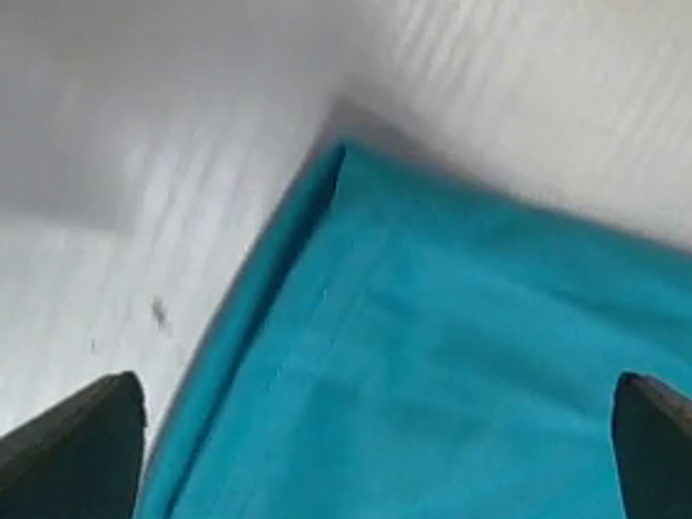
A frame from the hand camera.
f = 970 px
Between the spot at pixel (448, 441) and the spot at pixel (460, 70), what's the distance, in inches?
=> 3.4 in
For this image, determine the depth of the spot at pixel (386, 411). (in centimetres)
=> 21.0 cm
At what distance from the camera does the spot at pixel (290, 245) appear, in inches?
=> 7.3 in
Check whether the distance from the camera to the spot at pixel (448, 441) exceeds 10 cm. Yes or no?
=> Yes
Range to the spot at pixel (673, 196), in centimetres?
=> 19.7 cm
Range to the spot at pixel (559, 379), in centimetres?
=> 21.5 cm
